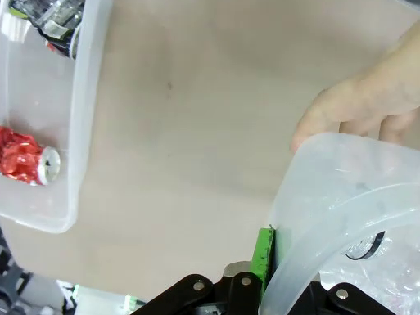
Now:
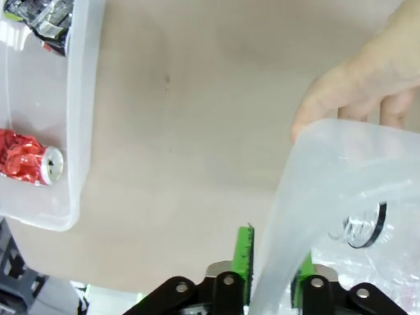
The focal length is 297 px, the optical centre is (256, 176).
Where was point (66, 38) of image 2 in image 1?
[72, 38]
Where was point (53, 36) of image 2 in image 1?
[58, 36]
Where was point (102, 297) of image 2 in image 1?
[91, 298]
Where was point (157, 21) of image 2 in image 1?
[163, 27]
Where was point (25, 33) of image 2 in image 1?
[27, 27]
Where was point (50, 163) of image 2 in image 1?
[47, 163]
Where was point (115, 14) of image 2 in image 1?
[122, 17]
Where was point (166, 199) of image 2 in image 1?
[162, 203]
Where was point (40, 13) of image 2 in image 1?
[46, 12]
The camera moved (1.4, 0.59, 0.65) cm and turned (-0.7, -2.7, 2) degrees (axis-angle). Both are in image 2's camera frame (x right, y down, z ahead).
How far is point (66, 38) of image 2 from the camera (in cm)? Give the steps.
Match in image 1: (72, 38)
Lens distortion: too large to triangulate
Estimated depth ≈ 22.4 cm
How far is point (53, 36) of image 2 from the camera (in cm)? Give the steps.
Match in image 1: (58, 36)
Lens distortion: too large to triangulate
Estimated depth ≈ 21.7 cm
